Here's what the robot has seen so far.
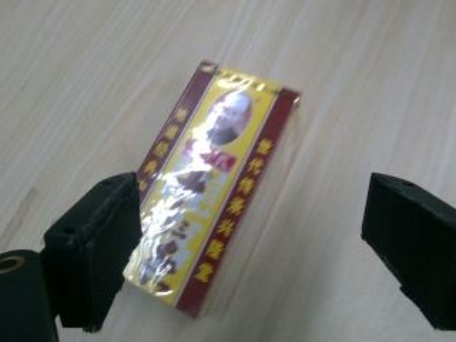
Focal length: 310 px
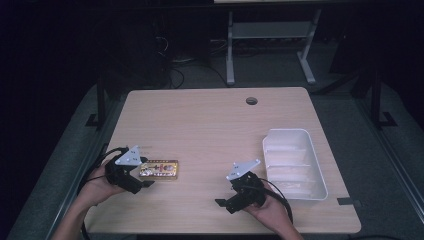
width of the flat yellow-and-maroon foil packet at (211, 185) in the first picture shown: 0.058 m
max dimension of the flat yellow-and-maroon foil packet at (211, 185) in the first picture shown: 0.120 m
